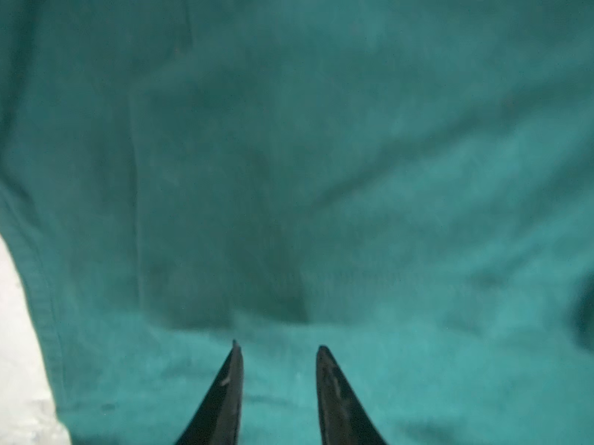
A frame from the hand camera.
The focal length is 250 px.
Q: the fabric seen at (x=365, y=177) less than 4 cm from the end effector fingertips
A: No.
